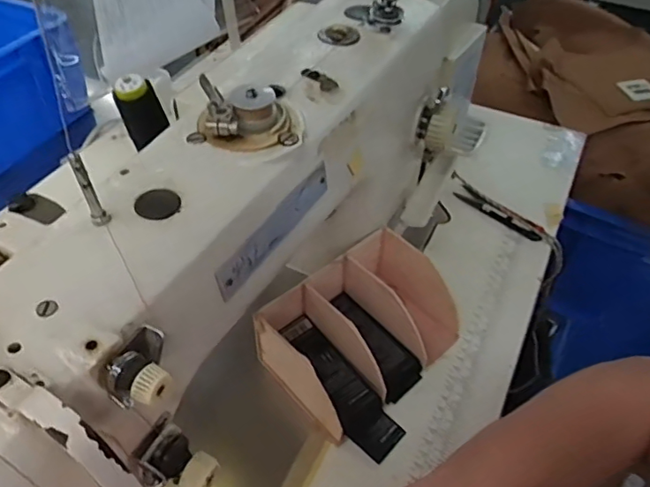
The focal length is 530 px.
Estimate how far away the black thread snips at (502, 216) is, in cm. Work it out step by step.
Opposite edges: (457, 192), (538, 241)
Actual size: about 9.7 cm
Size in the image = sqrt((538 - 457)^2 + (241 - 192)^2) = 95 px
Distance from the camera = focal length * actual size / size in the image = 530 * 9.7 / 95 = 54.1 cm
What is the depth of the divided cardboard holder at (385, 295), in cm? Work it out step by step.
Opposite edges: (284, 388), (433, 263)
Actual size: about 15.9 cm
Size in the image = sqrt((433 - 284)^2 + (388 - 263)^2) = 194 px
Distance from the camera = focal length * actual size / size in the image = 530 * 15.9 / 194 = 43.4 cm
